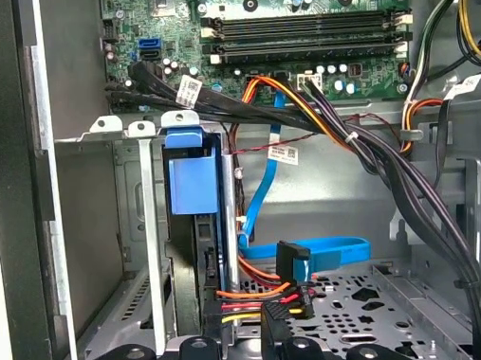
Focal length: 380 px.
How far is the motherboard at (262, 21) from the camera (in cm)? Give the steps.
Physical size ≈ 24.1 cm
Endpoints: (102, 21), (411, 21)
Size in pixels = 411 - 102 = 309 px
Depth = focal length · physical size / size in pixels = 380 · 24.1 / 309 = 29.6 cm
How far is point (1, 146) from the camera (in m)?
0.160
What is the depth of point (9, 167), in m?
0.161
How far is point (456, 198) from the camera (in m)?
0.317
